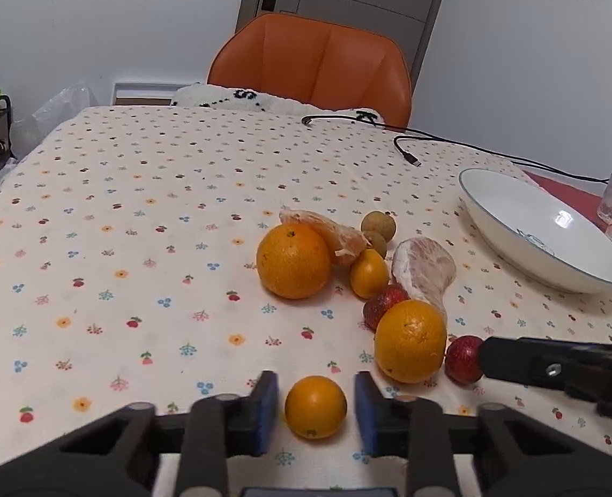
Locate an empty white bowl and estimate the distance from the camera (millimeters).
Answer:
[509,244], 291 millimeters

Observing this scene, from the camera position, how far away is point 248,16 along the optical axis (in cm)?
144.5

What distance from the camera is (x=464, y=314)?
24.2cm

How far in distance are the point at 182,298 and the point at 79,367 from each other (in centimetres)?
6.8

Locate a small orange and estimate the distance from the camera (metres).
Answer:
(316, 407), 0.141 metres

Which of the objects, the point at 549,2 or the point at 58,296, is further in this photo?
the point at 549,2

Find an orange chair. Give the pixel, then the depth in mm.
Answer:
(312, 62), 902 mm

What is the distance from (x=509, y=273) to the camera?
0.995ft

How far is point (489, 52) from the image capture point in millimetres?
1290

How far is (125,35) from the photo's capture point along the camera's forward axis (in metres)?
1.356

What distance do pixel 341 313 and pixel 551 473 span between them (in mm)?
167

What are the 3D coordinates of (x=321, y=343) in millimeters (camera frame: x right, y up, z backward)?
(8, -48, -198)

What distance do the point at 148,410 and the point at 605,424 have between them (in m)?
0.251

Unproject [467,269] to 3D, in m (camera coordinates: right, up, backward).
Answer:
(0.124, -0.015, -0.292)

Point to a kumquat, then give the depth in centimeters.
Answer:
[369, 275], 22.5 centimeters

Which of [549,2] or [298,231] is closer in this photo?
[298,231]

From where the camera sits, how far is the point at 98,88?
1444 millimetres

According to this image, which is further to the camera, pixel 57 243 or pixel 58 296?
pixel 57 243

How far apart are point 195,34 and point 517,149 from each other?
1311 millimetres

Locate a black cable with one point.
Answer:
[409, 158]

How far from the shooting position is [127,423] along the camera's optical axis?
0.083 metres

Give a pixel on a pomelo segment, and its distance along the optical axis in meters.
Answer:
[424, 271], 0.245 meters

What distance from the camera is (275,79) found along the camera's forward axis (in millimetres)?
899
